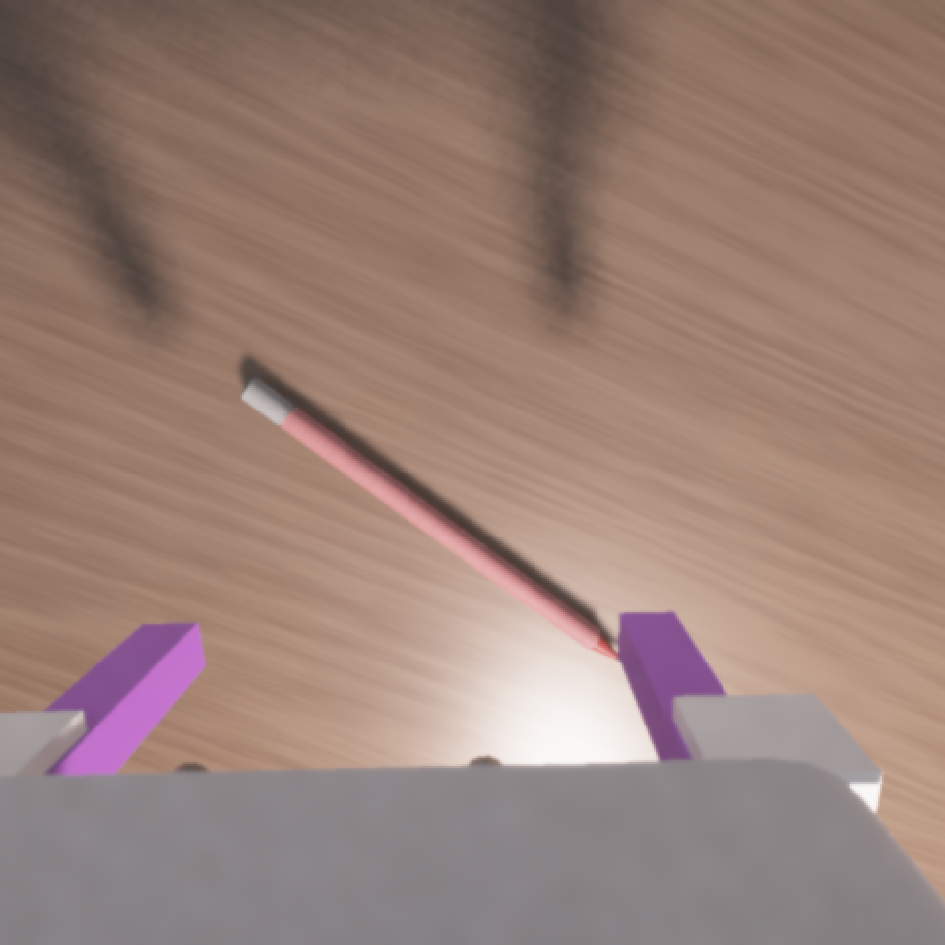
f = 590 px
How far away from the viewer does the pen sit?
About 6.9 inches
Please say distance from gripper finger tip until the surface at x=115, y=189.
About 5.7 inches
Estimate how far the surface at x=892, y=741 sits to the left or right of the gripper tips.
Right 6.1 inches
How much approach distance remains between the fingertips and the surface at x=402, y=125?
About 2.4 inches
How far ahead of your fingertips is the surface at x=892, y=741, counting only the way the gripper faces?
About 2.3 inches
